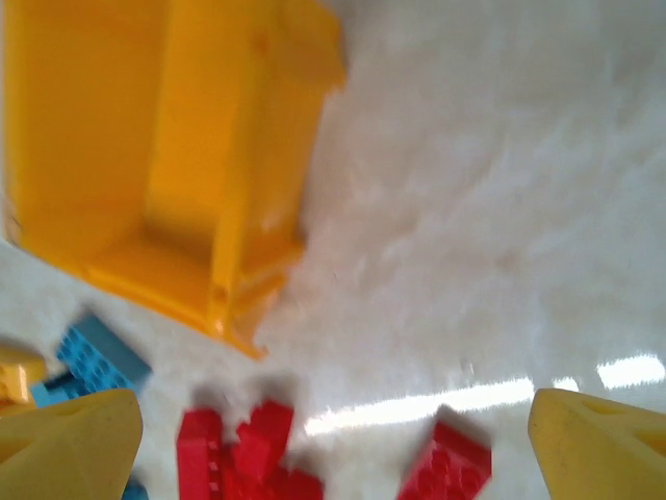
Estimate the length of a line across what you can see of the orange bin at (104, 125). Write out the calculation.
Actual span ≈ 13.1 cm
Edge pixels: (7, 179), (304, 179)
Apparent span = 304 - 7 = 297 px
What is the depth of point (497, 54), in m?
0.17
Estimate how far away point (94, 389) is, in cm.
28.5
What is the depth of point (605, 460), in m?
0.07
